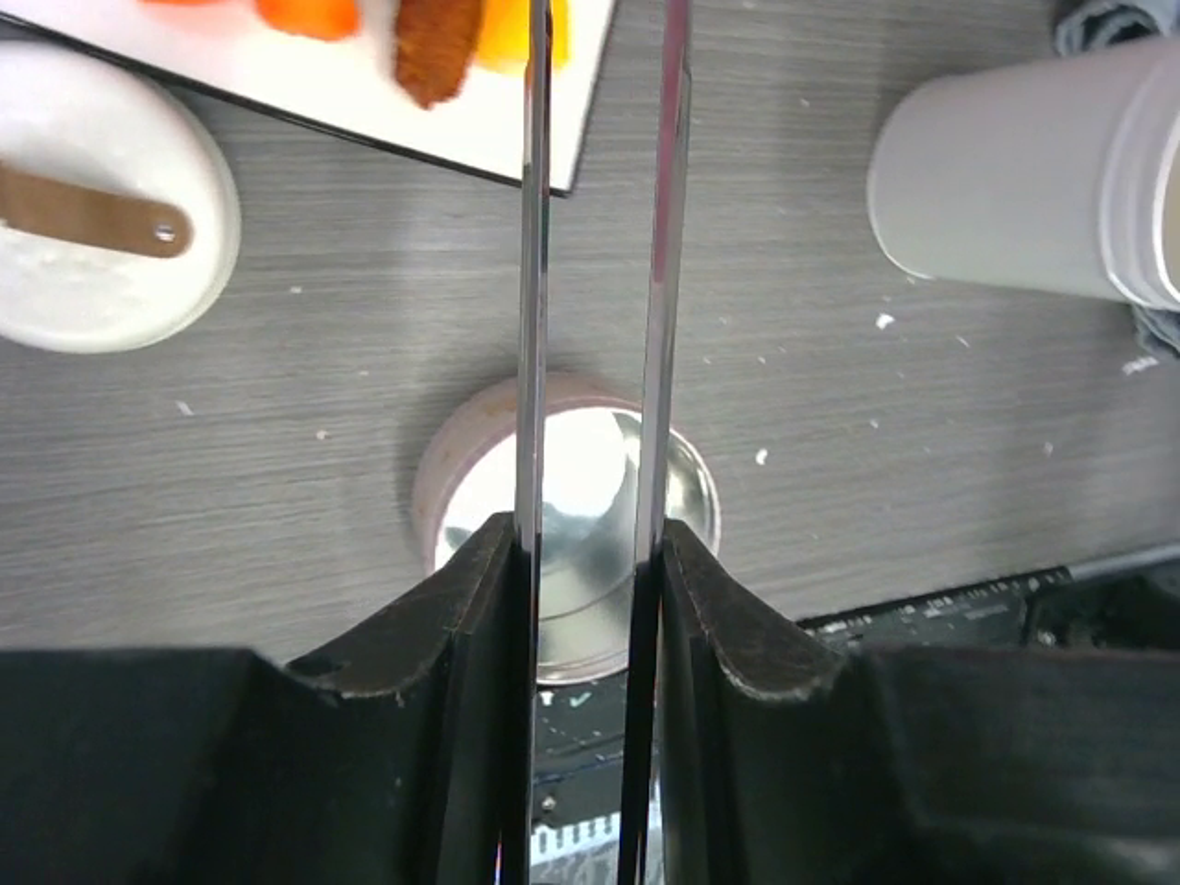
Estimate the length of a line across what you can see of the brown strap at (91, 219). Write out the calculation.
Physical span: about 1.9 cm
Endpoints: (85, 243), (99, 190)
Span in the image = sqrt((99 - 85)^2 + (243 - 190)^2) = 55 px
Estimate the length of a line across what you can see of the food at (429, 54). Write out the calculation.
Physical span: about 2.9 cm
Endpoints: (395, 54), (472, 54)
Span in the image = 472 - 395 = 77 px
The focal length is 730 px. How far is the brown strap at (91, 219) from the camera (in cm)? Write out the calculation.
Depth = focal length * physical span / span in the image = 730 * 1.9 / 55 = 25.2 cm
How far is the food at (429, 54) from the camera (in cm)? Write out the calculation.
Depth = focal length * physical span / span in the image = 730 * 2.9 / 77 = 27.5 cm
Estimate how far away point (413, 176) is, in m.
0.310
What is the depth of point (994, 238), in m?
0.327
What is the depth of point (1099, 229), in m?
0.277
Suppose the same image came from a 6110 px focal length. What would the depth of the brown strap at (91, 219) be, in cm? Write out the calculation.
Depth = focal length * physical span / span in the image = 6110 * 1.9 / 55 = 211.1 cm
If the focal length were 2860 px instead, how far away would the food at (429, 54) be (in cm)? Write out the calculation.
Depth = focal length * physical span / span in the image = 2860 * 2.9 / 77 = 107.7 cm
